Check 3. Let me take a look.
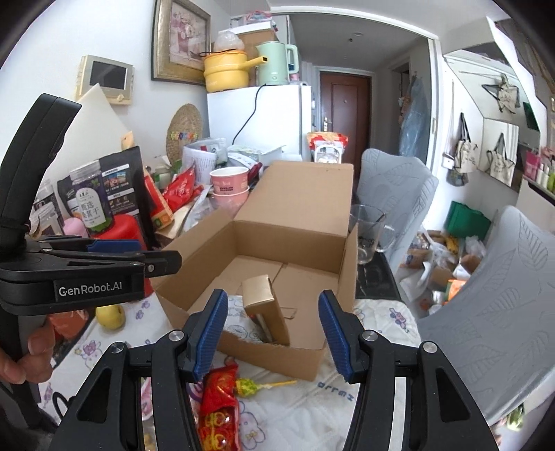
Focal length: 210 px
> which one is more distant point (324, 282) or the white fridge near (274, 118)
The white fridge near (274, 118)
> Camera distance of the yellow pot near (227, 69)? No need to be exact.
739mm
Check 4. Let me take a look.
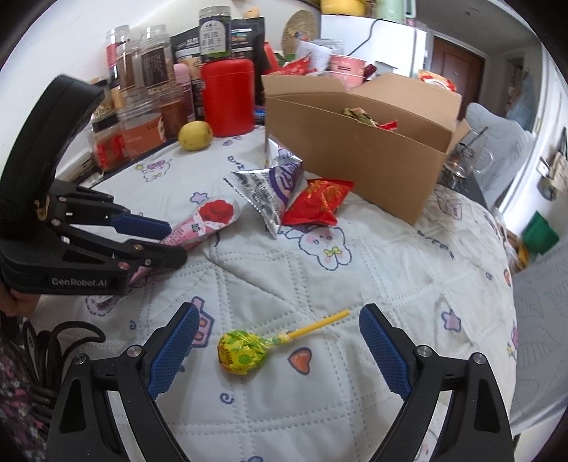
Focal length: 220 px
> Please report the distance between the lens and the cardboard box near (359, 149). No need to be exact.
197mm
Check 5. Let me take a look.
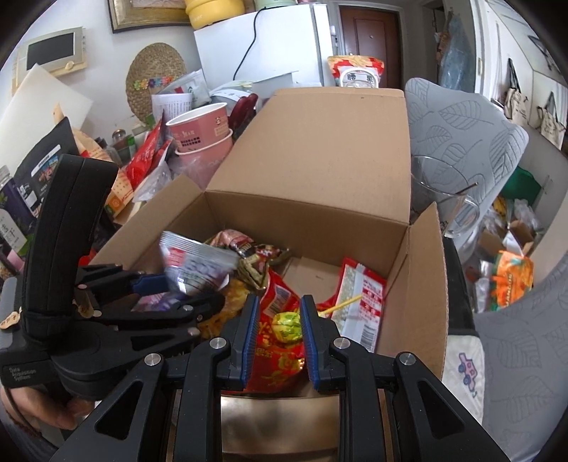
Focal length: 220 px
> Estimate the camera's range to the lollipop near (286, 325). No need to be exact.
156mm
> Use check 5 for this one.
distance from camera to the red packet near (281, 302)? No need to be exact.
176mm
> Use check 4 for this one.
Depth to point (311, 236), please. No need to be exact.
186mm
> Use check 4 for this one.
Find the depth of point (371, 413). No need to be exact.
87mm
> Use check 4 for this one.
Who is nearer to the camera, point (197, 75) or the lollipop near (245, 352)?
The lollipop near (245, 352)
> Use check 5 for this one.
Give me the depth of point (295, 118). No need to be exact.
268mm
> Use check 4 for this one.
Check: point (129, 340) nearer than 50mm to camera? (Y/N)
N
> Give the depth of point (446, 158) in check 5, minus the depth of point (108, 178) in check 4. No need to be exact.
72mm
